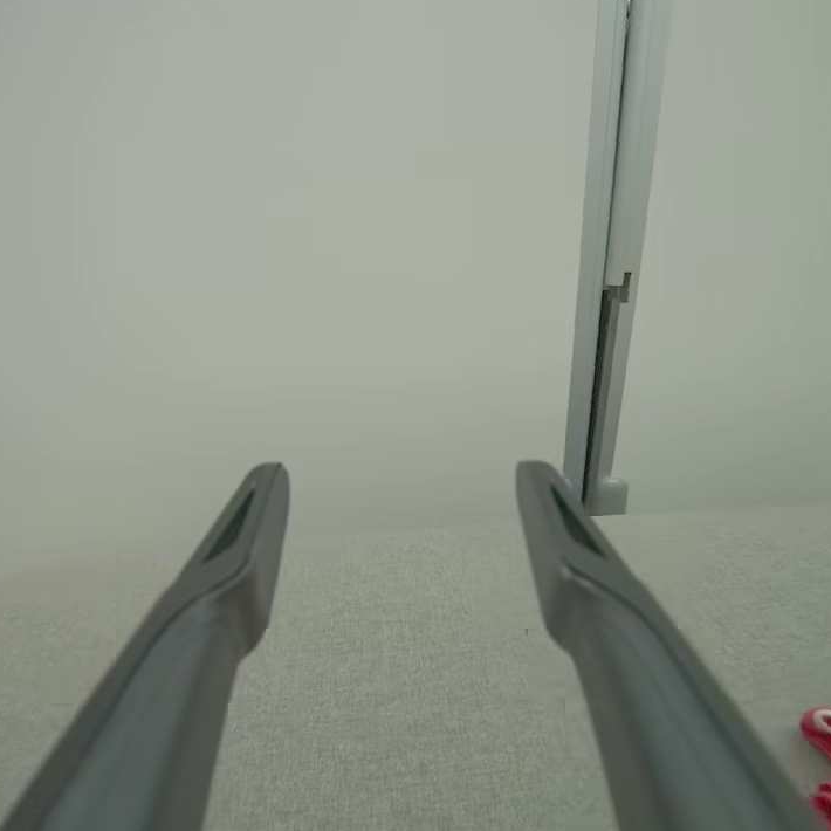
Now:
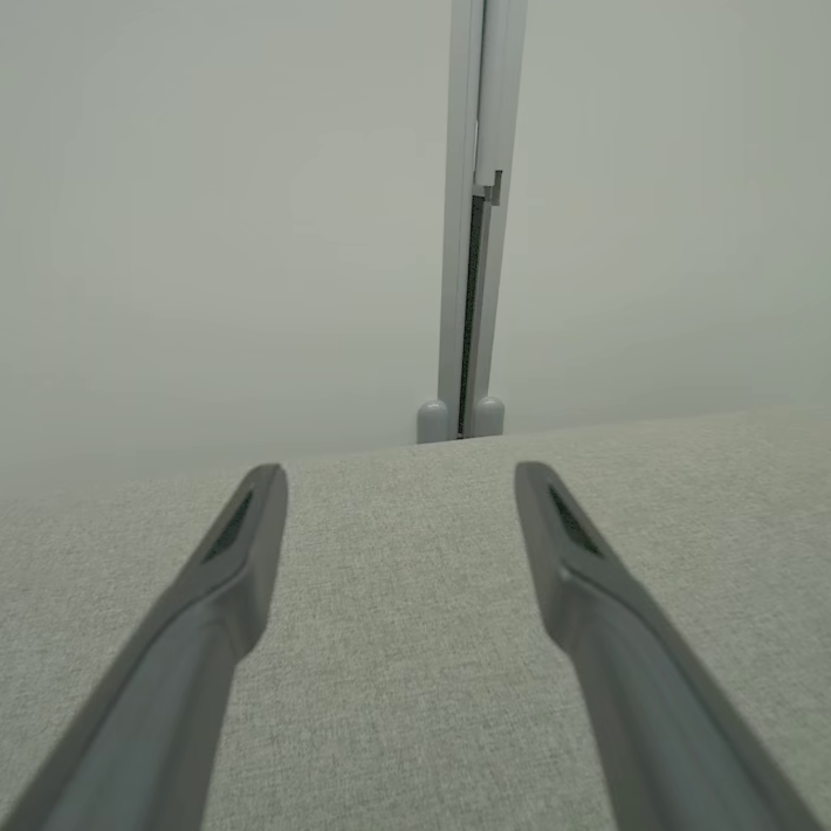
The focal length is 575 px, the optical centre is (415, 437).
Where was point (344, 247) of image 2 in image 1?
[486, 340]
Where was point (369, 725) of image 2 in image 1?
[559, 743]
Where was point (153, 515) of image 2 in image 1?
[351, 565]
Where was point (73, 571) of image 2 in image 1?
[297, 605]
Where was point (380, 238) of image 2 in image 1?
[518, 332]
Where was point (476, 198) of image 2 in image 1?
[606, 295]
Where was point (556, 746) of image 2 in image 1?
hidden
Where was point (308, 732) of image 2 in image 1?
[510, 744]
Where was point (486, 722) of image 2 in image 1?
hidden
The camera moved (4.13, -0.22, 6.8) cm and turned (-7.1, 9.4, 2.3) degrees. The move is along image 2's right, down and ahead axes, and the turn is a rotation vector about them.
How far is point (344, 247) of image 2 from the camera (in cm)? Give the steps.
In image 1: (486, 340)
Lens distortion: small
Without the rotation = (486, 340) rotated by (7.1, -9.4, -2.3) degrees = (386, 265)
Disparity in x = 386 - 344 = 42 px
Pixels from centre = 386 - 415 = -29 px
Depth = (focal length * move right - pixels from centre * move ahead) / disparity = (575 * 4.13 - (-29) * 6.8) / 42 = (2374.75 - (-197.2)) / 42 = 2571.95 / 42 = 61.2 cm
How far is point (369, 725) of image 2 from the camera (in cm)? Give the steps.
In image 1: (559, 743)
Lens distortion: small
Without the rotation = (559, 743) rotated by (7.1, -9.4, -2.3) degrees = (467, 646)
Disparity in x = 467 - 369 = 98 px
Pixels from centre = 467 - 415 = 52 px
Depth = (focal length * move right - pixels from centre * move ahead) / disparity = (575 * 4.13 - 52 * 6.8) / 98 = (2374.75 - 353.6) / 98 = 2021.15 / 98 = 20.6 cm
